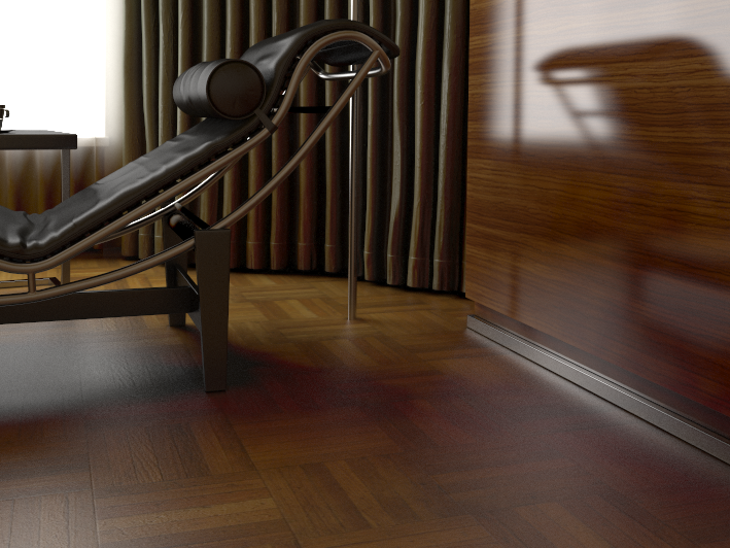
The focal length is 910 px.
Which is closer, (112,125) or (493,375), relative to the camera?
(493,375)

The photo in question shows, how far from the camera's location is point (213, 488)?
148cm

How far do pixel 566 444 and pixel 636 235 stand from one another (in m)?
0.42

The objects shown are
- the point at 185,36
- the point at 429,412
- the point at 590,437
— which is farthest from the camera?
the point at 185,36

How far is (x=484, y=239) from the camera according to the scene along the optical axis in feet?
7.85

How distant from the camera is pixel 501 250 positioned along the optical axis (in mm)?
2302

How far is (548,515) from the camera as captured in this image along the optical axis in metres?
1.40

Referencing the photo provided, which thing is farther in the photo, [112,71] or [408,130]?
[112,71]

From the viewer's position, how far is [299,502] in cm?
144

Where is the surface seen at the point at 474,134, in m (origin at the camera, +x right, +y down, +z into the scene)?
(0.29, -0.37, 2.41)

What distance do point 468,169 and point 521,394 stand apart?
2.36 feet

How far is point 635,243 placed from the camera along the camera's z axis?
1.77 metres

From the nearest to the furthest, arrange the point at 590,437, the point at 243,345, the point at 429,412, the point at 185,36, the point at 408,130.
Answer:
the point at 590,437, the point at 429,412, the point at 243,345, the point at 408,130, the point at 185,36

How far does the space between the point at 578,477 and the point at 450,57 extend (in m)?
1.65

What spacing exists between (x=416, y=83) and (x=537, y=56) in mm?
894

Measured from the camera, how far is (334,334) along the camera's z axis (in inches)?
96.9

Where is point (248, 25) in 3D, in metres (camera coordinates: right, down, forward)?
(-0.43, -0.90, 3.24)

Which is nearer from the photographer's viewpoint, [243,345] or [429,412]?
[429,412]

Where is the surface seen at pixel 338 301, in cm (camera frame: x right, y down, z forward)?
(-8, 8, 288)

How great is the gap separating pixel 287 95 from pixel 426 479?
86 cm

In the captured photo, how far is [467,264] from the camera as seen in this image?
2.50 metres

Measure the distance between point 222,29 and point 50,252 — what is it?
1657 millimetres

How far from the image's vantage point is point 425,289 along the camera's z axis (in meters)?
3.07
